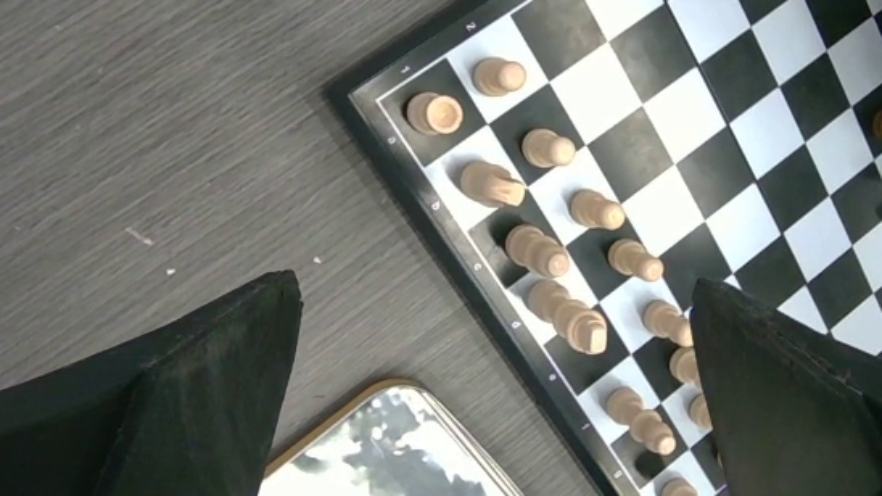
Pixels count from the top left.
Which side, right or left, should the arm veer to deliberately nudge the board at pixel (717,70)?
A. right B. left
A
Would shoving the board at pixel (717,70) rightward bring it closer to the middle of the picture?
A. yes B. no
B
